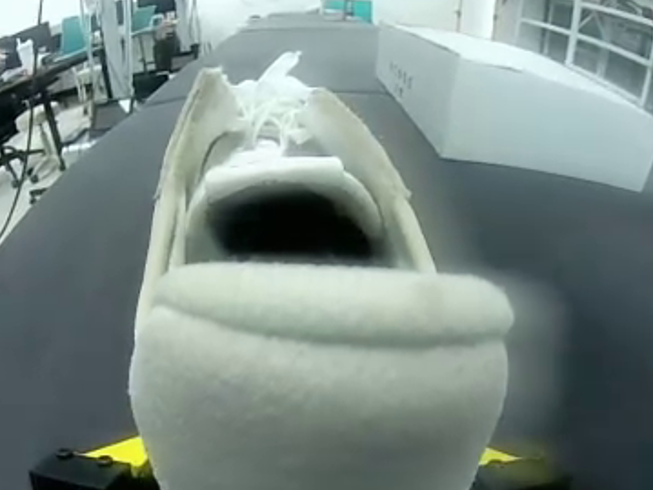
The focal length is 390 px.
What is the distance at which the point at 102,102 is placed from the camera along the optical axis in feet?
5.388

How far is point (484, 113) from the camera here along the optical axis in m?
0.318

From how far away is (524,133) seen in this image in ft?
1.073

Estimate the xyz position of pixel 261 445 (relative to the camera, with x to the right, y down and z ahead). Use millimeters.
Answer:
(-9, 28, 48)

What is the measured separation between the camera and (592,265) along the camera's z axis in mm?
231

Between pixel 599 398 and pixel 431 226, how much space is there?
0.152 metres

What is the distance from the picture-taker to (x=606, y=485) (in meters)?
0.109

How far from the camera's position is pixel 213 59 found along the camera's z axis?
0.832 metres

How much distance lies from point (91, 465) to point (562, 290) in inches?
9.76

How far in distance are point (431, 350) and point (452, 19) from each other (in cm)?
485.8

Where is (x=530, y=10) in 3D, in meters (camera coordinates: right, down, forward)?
(2.510, -2.982, 3.609)

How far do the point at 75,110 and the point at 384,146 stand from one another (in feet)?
14.474

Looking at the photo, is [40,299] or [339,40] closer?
[40,299]

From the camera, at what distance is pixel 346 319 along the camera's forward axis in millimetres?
50

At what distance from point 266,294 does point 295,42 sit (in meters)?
1.155

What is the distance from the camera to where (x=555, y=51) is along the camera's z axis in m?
3.517

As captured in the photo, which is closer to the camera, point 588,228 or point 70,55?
point 588,228

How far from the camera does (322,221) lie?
0.111 metres

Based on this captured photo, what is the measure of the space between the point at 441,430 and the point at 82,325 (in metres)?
0.192

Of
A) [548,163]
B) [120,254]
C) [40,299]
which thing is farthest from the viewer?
[548,163]

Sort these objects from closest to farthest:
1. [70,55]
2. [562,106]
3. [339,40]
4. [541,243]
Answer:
[541,243]
[562,106]
[339,40]
[70,55]

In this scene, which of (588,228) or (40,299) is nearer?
(40,299)

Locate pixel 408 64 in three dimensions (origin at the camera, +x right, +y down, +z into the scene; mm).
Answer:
(104, -229, 441)
